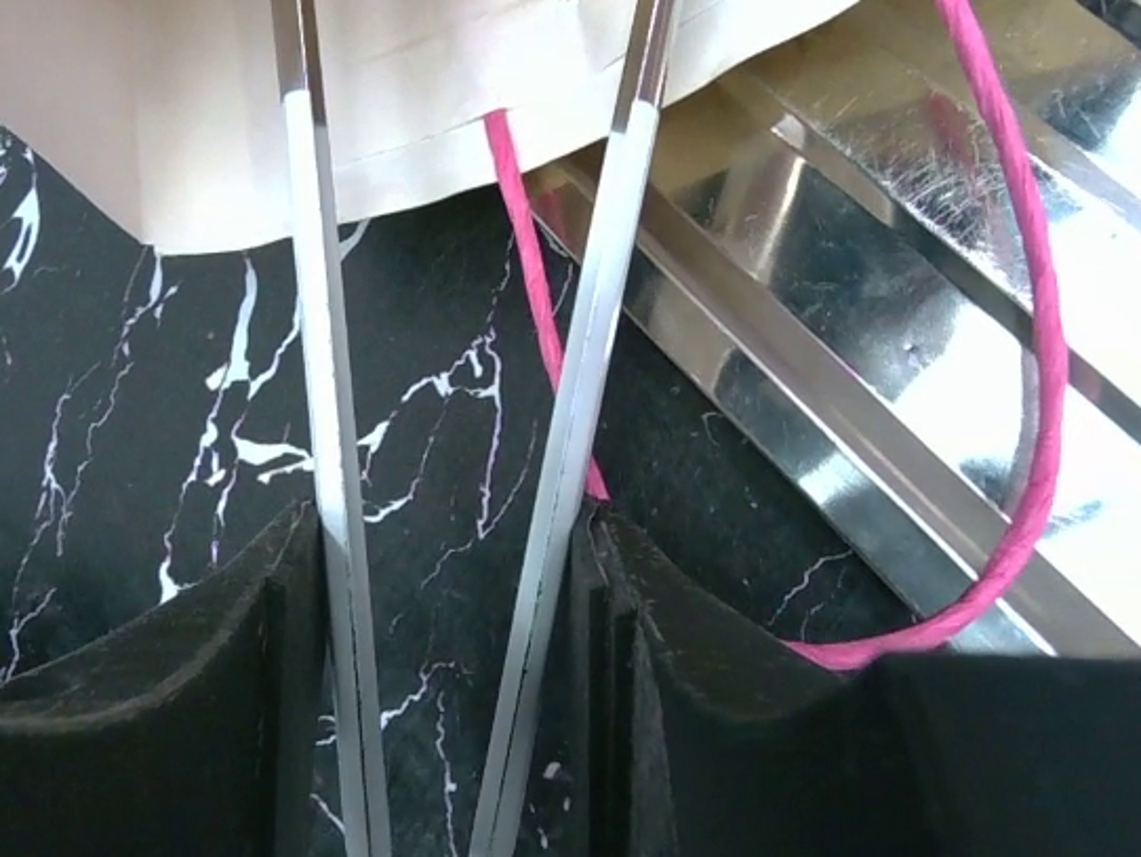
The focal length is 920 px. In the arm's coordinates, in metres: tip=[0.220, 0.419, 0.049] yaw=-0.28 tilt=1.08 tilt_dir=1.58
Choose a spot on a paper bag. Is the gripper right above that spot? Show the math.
Paper bag: pixel (81, 5)
Spot straight below the gripper: (536, 520)
Error right in the picture: about -0.063 m
Error up in the picture: about 0.094 m
Picture right, in the arm's axes = (cos(yaw), sin(yaw)) = (cos(-0.28), sin(-0.28)) = (0.961, -0.276)
Picture up, in the arm's axes = (-sin(yaw), cos(yaw)) = (0.276, 0.961)
Move = error right * picture right + error up * picture up = -0.063 * (0.961, -0.276) + 0.094 * (0.276, 0.961) = (-0.035, 0.108) m
Goal = tip + move = (0.220, 0.419) + (-0.035, 0.108) = (0.185, 0.527) m
Distance to move = sqrt((-0.035)^2 + 0.108^2) = 0.114 m
Lined up (within 0.02 m)? 0.114 >= 0.02, so no
